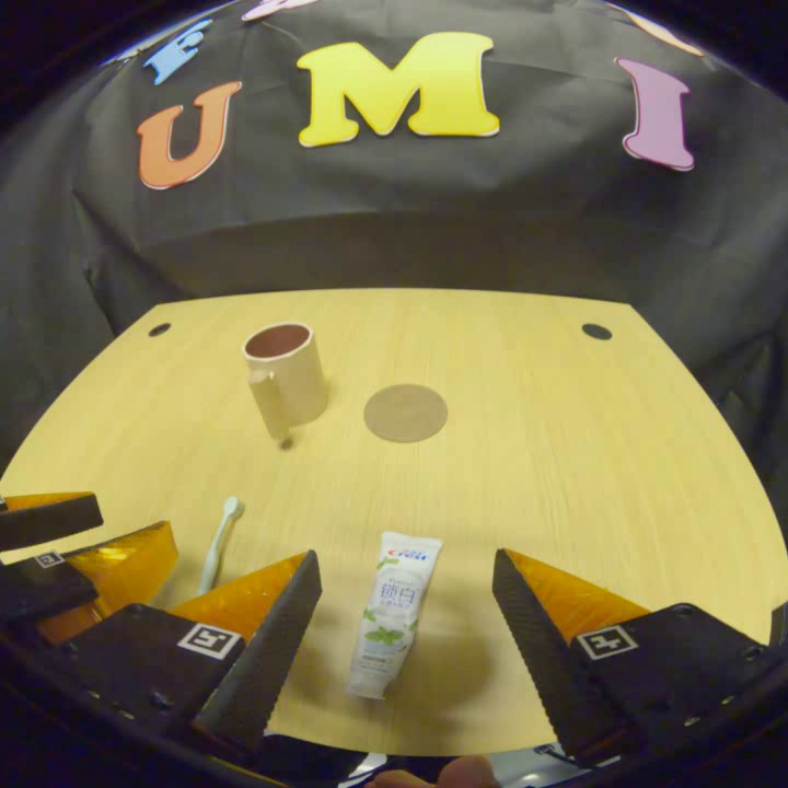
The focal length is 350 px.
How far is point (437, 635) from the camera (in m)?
0.200
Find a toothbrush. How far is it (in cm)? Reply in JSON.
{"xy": [233, 507], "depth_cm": 27.6}
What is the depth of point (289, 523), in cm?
27.6
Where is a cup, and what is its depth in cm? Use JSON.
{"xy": [282, 408], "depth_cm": 32.1}
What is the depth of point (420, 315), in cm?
55.2
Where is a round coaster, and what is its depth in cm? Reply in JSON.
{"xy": [404, 412], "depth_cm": 38.0}
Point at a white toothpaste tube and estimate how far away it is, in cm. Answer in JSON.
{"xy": [408, 554], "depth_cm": 24.6}
